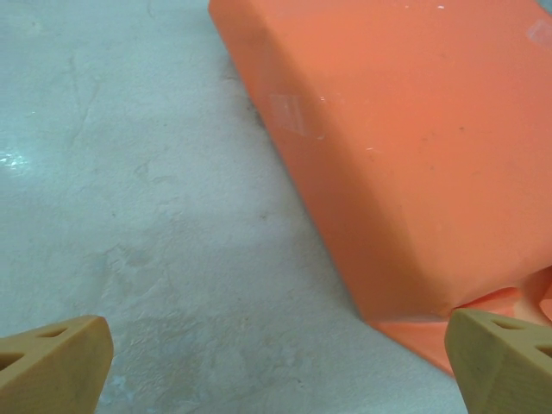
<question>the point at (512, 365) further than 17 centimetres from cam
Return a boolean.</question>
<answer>False</answer>
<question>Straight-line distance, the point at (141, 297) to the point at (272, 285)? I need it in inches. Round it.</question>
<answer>3 inches</answer>
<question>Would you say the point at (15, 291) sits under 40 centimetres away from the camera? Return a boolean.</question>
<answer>True</answer>
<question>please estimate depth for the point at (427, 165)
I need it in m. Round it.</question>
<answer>0.13 metres</answer>
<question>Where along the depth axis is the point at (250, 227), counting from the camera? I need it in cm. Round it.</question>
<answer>19 centimetres</answer>
